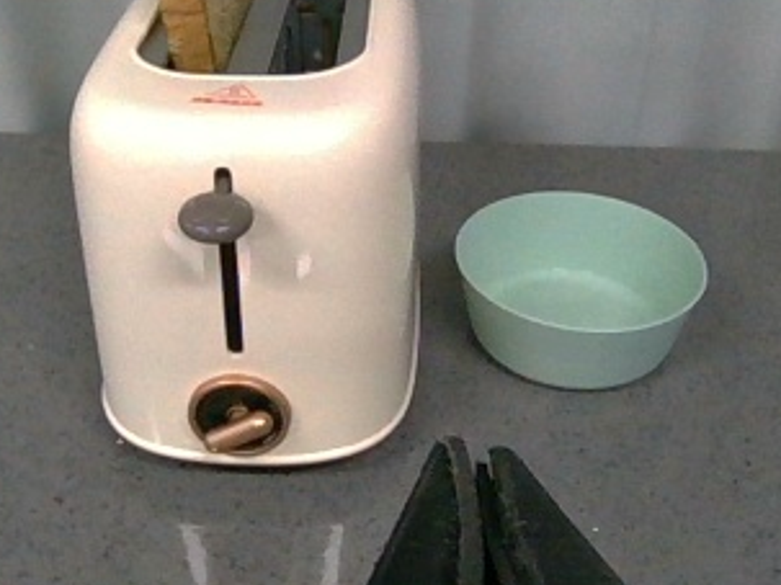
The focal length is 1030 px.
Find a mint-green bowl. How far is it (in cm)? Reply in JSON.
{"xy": [583, 282], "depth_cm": 54.9}
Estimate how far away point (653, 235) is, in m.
0.524
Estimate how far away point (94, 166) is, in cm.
35.5
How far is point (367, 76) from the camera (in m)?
0.371
